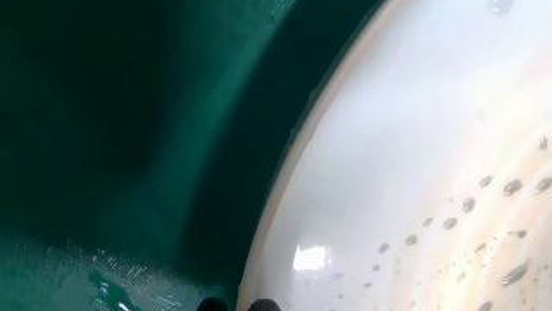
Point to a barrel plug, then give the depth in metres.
I don't see any barrel plug in this image.
how far apart the spot at (x=150, y=90) and the spot at (x=90, y=113)
[metres] Tell me briefly.
The distance is about 0.011 metres.
